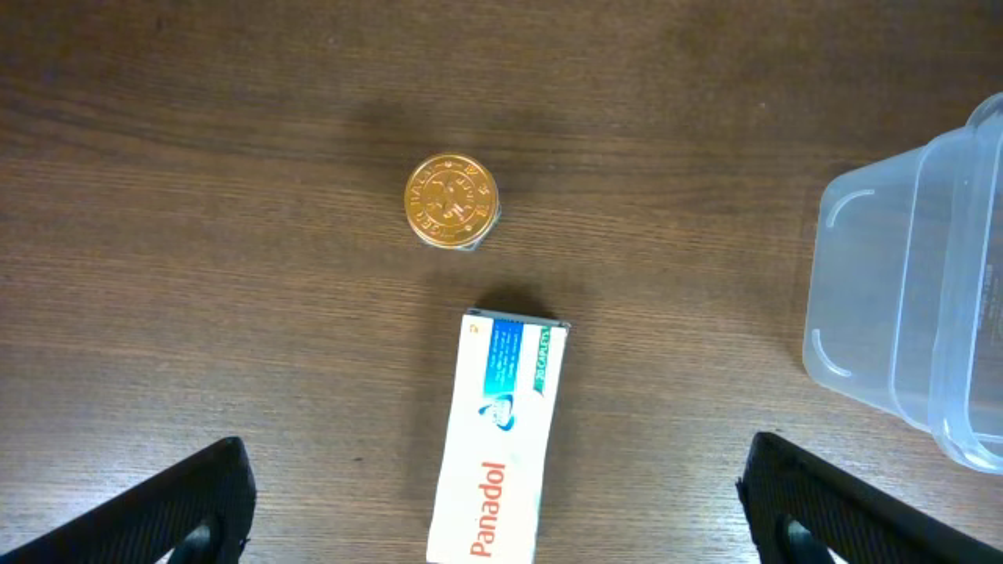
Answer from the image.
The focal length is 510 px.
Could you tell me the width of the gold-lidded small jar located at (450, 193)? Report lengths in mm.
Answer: Approx. 40 mm
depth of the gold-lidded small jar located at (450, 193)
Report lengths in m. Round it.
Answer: Approx. 0.21 m
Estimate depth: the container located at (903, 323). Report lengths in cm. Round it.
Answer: Approx. 20 cm
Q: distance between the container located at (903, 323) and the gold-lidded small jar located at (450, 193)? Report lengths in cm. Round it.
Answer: Approx. 19 cm
